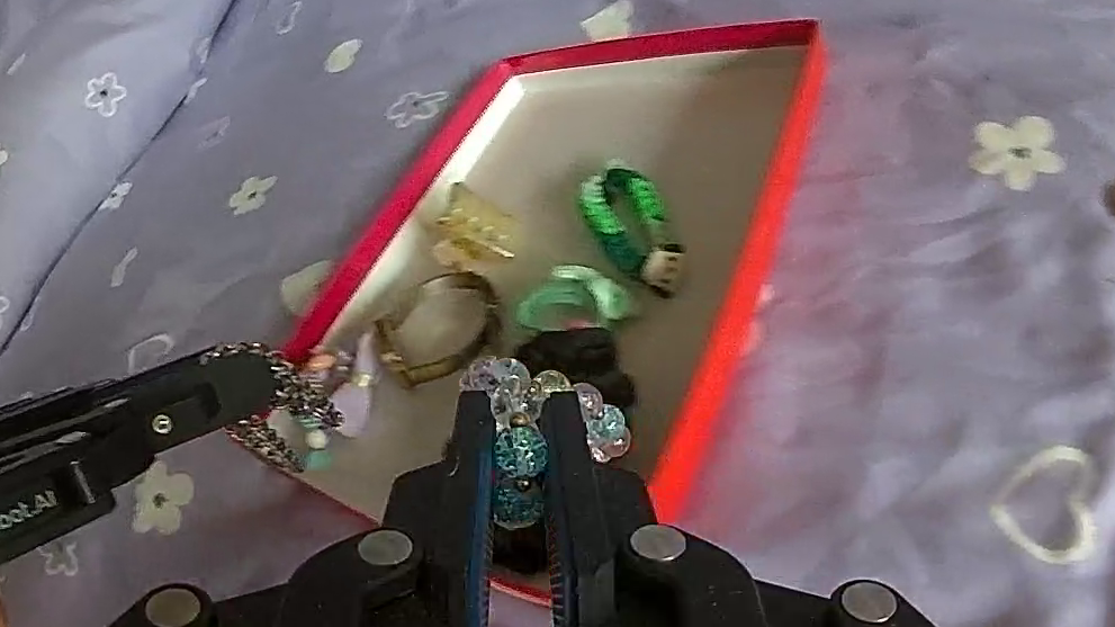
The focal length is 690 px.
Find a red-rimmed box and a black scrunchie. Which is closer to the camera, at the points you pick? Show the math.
Red-rimmed box: at (710, 113), depth ≈ 33.6 cm
Black scrunchie: at (585, 356), depth ≈ 22.7 cm
Depths: 22.7 < 33.6
Answer: black scrunchie
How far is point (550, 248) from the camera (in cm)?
32.8
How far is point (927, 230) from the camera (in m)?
0.23
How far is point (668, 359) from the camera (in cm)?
25.0
